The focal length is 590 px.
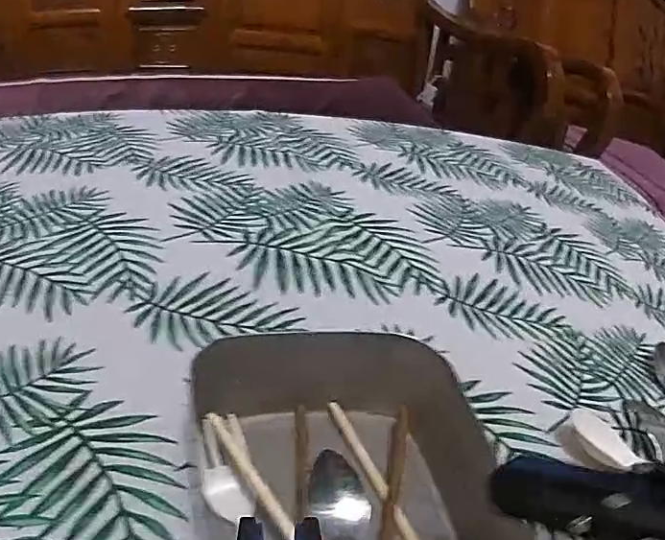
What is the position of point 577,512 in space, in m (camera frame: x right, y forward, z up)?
(0.075, 0.154, -0.068)

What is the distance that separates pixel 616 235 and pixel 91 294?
1.778ft

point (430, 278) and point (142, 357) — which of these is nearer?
point (142, 357)

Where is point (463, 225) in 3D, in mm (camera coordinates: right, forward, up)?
(120, 536, 43)

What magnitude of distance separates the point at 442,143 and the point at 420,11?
0.749 m

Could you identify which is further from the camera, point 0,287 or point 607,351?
point 607,351

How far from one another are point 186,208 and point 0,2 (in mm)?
1013

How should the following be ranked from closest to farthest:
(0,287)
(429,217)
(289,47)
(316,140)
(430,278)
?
(0,287) < (430,278) < (429,217) < (316,140) < (289,47)

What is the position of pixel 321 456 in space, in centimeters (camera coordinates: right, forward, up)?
(-0.4, 25.6, -8.3)

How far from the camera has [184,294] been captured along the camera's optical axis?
37.4cm

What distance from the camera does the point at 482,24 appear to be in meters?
1.384

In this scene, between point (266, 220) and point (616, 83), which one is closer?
point (266, 220)

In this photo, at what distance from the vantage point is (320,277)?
0.418 metres

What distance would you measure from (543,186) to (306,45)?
2.586 ft

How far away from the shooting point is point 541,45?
879 mm

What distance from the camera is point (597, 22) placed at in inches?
56.32

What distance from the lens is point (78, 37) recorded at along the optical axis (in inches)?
44.95

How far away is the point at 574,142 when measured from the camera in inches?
38.73

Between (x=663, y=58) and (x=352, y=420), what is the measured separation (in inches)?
67.81

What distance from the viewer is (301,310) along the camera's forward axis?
1.248 feet

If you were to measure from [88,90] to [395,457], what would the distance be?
1024 mm

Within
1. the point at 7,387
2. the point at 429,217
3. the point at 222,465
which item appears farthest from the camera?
the point at 429,217

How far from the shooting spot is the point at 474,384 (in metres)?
0.352
